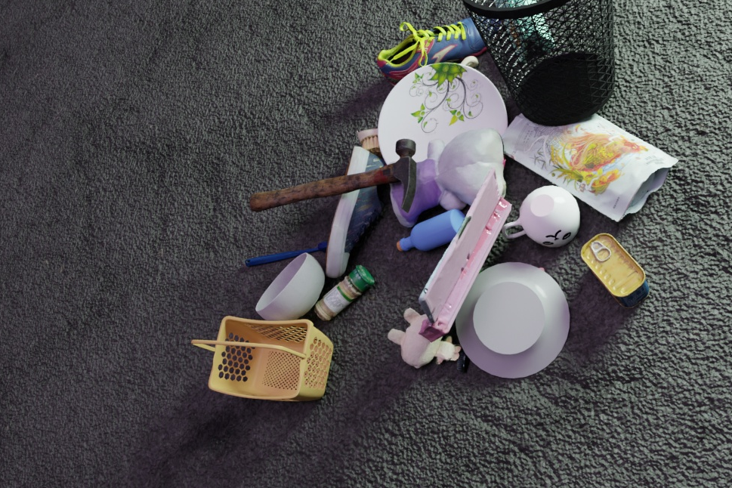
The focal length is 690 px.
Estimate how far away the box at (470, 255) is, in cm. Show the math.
Edges: (498, 184), (421, 335)
Real size across the view ≈ 24.7 cm
Size in the image = √((498 − 421)² + (335 − 184)²) = 169 px
Depth = focal length × real size ÷ size in the image = 690 × 24.7 ÷ 169 = 100.8 cm
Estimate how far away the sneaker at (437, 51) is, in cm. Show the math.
Edges: (376, 60), (476, 28)
Real size across the view ≈ 19.4 cm
Size in the image = √((476 − 376)² + (60 − 28)²) = 105 px
Depth = focal length × real size ÷ size in the image = 690 × 19.4 ÷ 105 = 127.5 cm
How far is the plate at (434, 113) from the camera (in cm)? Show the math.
Edges: (378, 140), (502, 97)
Real size across the view ≈ 22.9 cm
Size in the image = √((502 − 378)² + (140 − 97)²) = 131 px
Depth = focal length × real size ÷ size in the image = 690 × 22.9 ÷ 131 = 120.6 cm
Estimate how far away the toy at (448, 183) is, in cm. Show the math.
Edges: (390, 195), (503, 156)
Real size across the view ≈ 19.7 cm
Size in the image = √((503 − 390)² + (195 − 156)²) = 120 px
Depth = focal length × real size ÷ size in the image = 690 × 19.7 ÷ 120 = 113.3 cm
